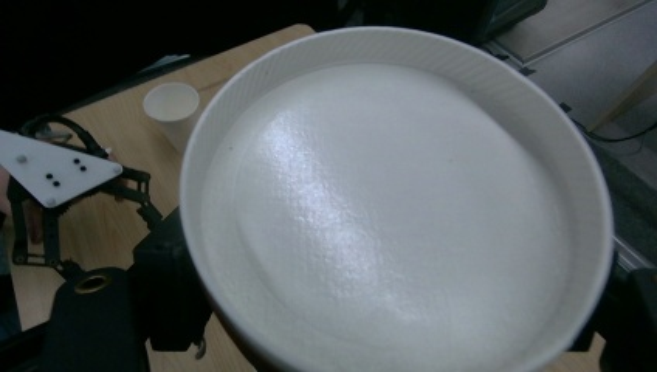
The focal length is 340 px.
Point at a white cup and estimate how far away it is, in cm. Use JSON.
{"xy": [172, 99], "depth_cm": 47.5}
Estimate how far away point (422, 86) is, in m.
0.111
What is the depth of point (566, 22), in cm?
171.5
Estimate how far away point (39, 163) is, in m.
0.245
